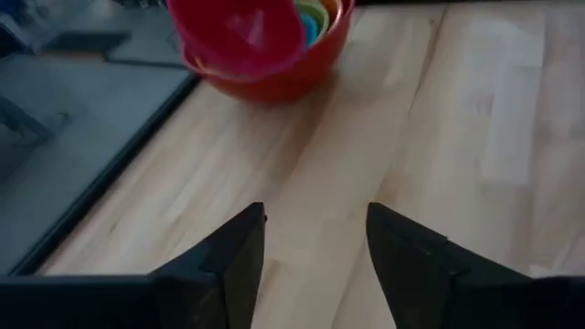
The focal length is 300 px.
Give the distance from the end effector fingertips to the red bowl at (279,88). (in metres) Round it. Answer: 0.30 metres
